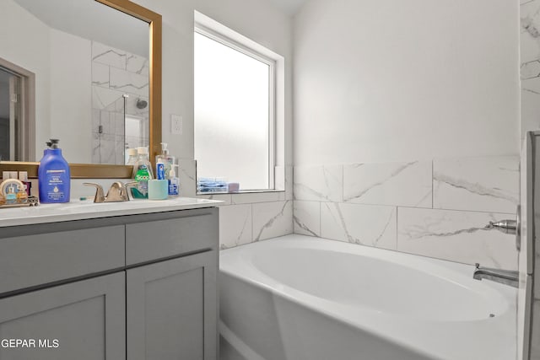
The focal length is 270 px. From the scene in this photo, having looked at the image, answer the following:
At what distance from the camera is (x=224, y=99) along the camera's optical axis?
2045 millimetres

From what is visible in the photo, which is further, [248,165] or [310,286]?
[248,165]

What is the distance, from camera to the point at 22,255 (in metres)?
0.72

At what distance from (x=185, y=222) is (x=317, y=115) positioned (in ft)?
4.74

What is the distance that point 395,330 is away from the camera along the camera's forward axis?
2.77 feet

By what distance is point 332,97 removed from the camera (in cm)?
204

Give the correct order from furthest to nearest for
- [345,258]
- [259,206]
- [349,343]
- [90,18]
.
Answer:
1. [259,206]
2. [345,258]
3. [90,18]
4. [349,343]

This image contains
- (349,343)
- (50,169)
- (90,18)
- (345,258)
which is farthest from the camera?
(345,258)

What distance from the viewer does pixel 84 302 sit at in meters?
0.82

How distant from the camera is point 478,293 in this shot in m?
1.17

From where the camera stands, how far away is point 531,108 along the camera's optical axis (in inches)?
50.2

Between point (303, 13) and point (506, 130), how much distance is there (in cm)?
167

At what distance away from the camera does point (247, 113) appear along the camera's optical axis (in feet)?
7.26

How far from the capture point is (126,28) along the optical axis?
1375 mm

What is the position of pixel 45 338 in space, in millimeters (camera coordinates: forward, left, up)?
(753, 617, -435)

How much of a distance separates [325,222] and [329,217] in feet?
0.19

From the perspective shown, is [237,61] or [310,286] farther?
[237,61]

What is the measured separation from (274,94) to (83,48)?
1.41 m

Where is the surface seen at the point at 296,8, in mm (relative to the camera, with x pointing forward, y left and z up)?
(2232, -216, 1399)

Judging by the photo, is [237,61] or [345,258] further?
[237,61]

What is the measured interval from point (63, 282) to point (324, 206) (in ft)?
5.40

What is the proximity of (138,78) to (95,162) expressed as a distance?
18.9 inches

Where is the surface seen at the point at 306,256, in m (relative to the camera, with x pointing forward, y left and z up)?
(1.83, -0.24, -0.51)
